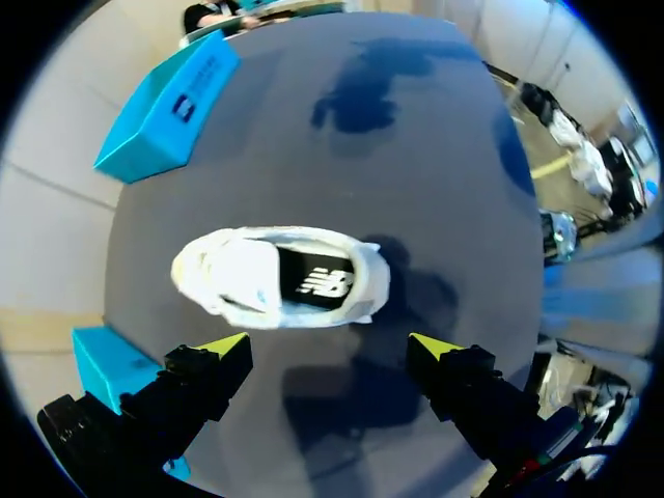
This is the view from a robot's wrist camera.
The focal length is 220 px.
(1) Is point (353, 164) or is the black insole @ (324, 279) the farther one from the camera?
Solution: Point (353, 164).
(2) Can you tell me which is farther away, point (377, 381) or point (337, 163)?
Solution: Point (337, 163).
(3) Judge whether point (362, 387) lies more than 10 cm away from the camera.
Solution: Yes.
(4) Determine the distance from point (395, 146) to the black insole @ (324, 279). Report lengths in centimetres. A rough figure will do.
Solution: 22 cm.
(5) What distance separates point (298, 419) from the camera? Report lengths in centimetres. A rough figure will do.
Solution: 25 cm.
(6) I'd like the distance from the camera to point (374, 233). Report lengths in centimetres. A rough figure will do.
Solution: 27 cm.
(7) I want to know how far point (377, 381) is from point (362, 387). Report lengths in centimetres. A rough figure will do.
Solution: 2 cm.
